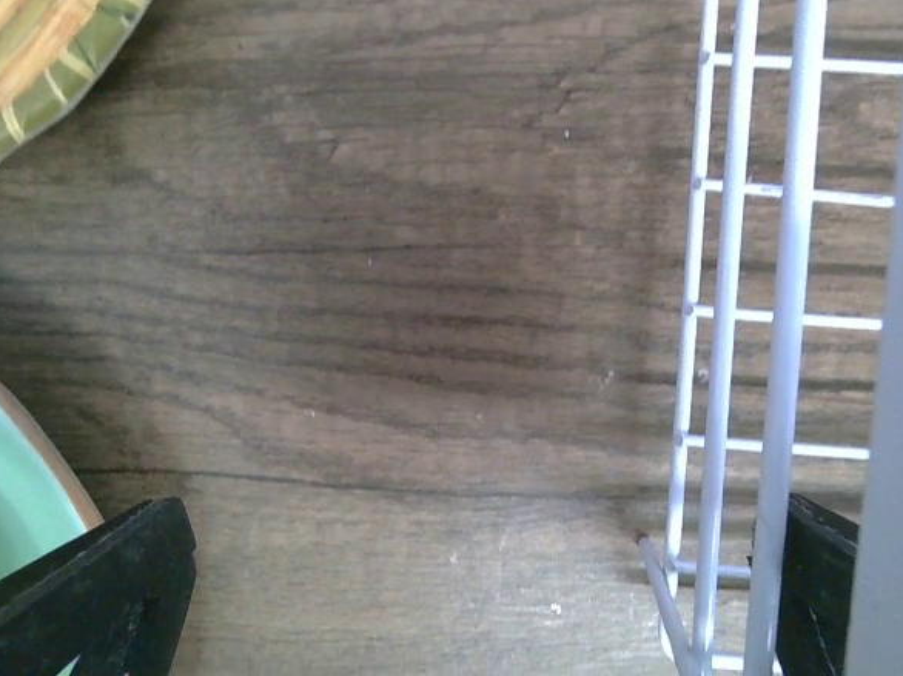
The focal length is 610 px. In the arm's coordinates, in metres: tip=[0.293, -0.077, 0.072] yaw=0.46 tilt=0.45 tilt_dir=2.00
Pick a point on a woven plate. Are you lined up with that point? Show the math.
Woven plate: at (56, 2)
Where the gripper would land: (469, 448)
Error right in the picture ≈ -0.094 m
Error up in the picture ≈ 0.108 m
Picture right, in the arm's axes = (cos(yaw), sin(yaw)) = (cos(0.46), sin(0.46)) = (0.896, 0.444)
Picture up, in the arm's axes = (-sin(yaw), cos(yaw)) = (-0.444, 0.896)
Move = error right × picture right + error up × picture up = -0.094 × (0.896, 0.444) + 0.108 × (-0.444, 0.896) = (-0.132, 0.055) m
Target = tip + move = (0.293, -0.077) + (-0.132, 0.055) = (0.161, -0.022) m
Length of the move = √((-0.132)² + 0.055²) = 0.143 m
Lined up (within 0.02 m)? 0.143 ≥ 0.02, so no
